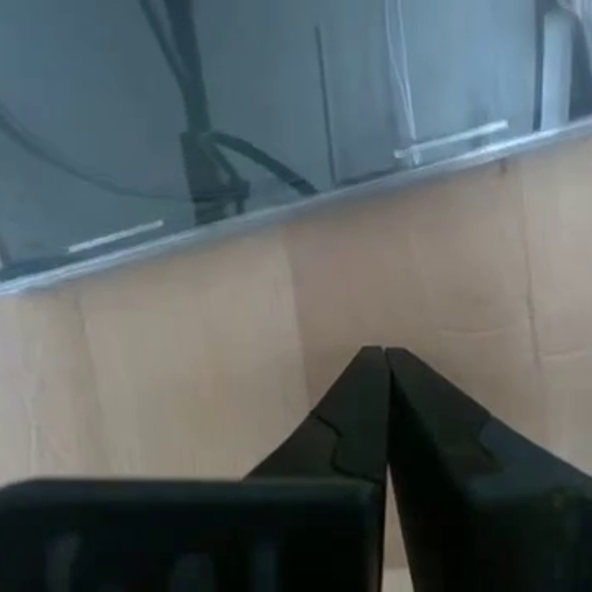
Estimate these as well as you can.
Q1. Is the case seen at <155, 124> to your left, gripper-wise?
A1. Yes

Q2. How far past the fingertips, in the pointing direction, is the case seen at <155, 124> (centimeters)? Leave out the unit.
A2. 0.9

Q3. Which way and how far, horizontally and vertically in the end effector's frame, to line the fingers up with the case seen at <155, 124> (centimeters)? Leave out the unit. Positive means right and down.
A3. (-4.4, -5.0)

